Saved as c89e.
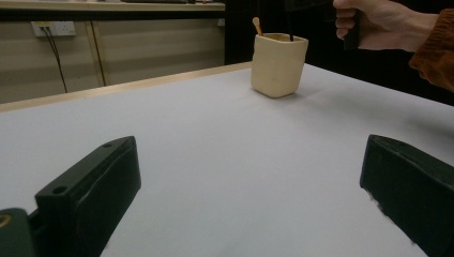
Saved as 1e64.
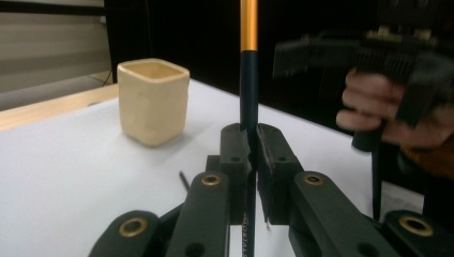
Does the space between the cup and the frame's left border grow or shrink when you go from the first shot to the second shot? Shrink
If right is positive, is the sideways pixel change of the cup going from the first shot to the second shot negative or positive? Negative
